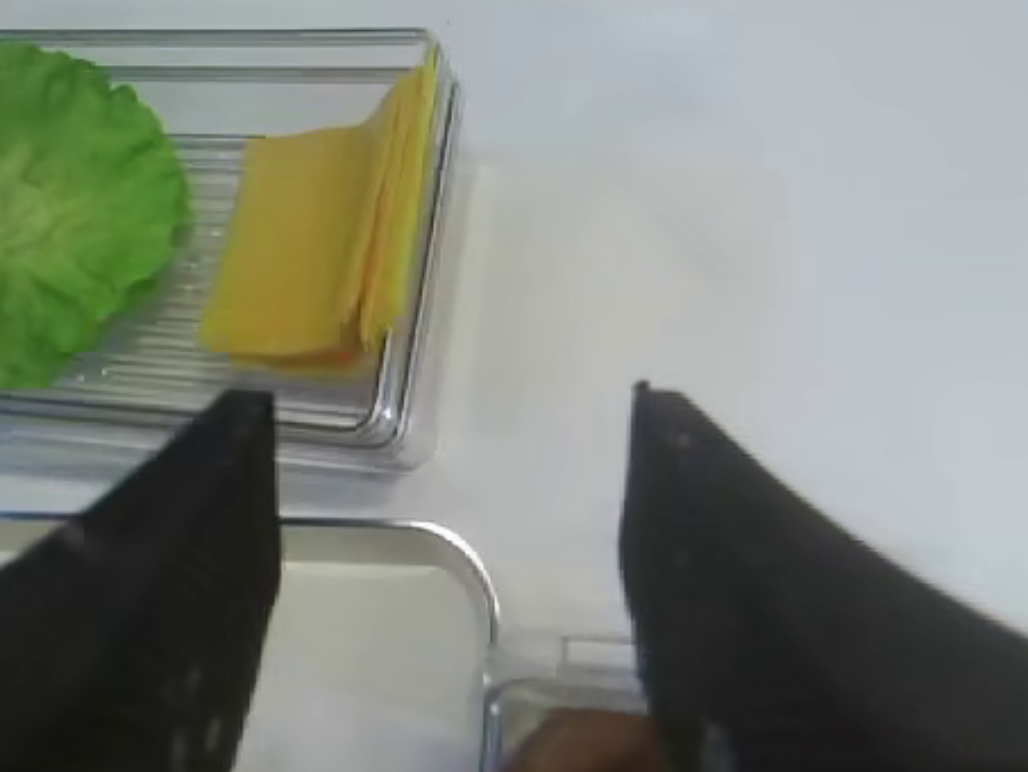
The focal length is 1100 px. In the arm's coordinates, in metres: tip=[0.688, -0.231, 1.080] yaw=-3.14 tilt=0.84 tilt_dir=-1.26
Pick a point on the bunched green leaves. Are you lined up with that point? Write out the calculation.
Bunched green leaves: at (5, 210)
Going straight down, the gripper lands at: (699, 638)
Offset right in the image: about -0.226 m
Offset up in the image: about 0.144 m
Image right, in the arm's axes = (cos(yaw), sin(yaw)) = (cos(-3.14), sin(-3.14)) = (-1.000, -0.002)
Image up, in the arm's axes = (-sin(yaw), cos(yaw)) = (0.002, -1.000)
Move = offset right * image right + offset up * image up = -0.226 * (-1.000, -0.002) + 0.144 * (0.002, -1.000) = (0.226, -0.144) m
Goal = tip + move = (0.688, -0.231) + (0.226, -0.144) = (0.914, -0.375) m
Distance to move = sqrt(0.226^2 + (-0.144)^2) = 0.268 m
Lined up (within 0.02 m)? 0.268 >= 0.02, so no
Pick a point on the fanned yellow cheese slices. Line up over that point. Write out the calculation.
Fanned yellow cheese slices: at (323, 223)
Going straight down, the gripper lands at: (699, 638)
Offset right in the image: about -0.110 m
Offset up in the image: about 0.131 m
Image right, in the arm's axes = (cos(yaw), sin(yaw)) = (cos(-3.14), sin(-3.14)) = (-1.000, -0.002)
Image up, in the arm's axes = (-sin(yaw), cos(yaw)) = (0.002, -1.000)
Move = offset right * image right + offset up * image up = -0.110 * (-1.000, -0.002) + 0.131 * (0.002, -1.000) = (0.110, -0.131) m
Goal = tip + move = (0.688, -0.231) + (0.110, -0.131) = (0.798, -0.362) m
Distance to move = sqrt(0.110^2 + (-0.131)^2) = 0.171 m
Lined up before the move (within 0.02 m)? 0.171 >= 0.02, so no
